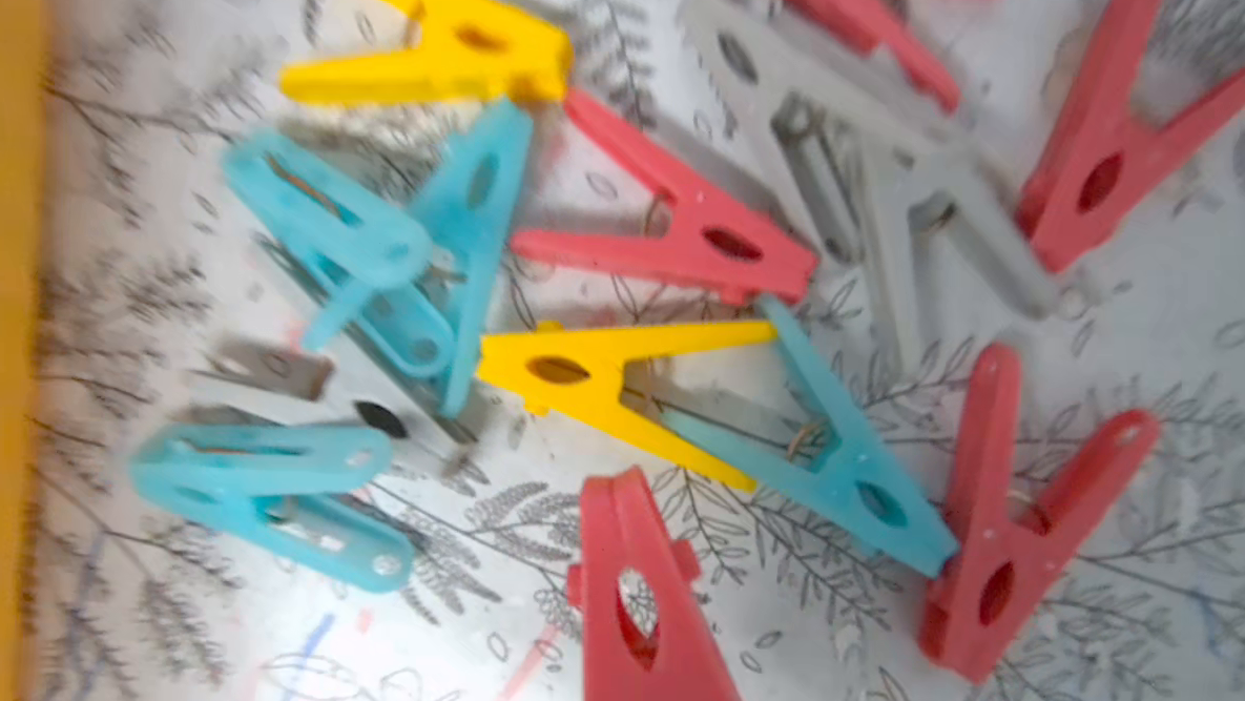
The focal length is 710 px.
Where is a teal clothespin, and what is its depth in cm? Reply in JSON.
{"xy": [255, 481], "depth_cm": 12.6}
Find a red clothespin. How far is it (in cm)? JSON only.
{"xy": [1012, 560], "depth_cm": 12.5}
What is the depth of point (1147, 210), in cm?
13.6
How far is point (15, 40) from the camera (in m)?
0.133
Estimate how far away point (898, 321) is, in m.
0.129
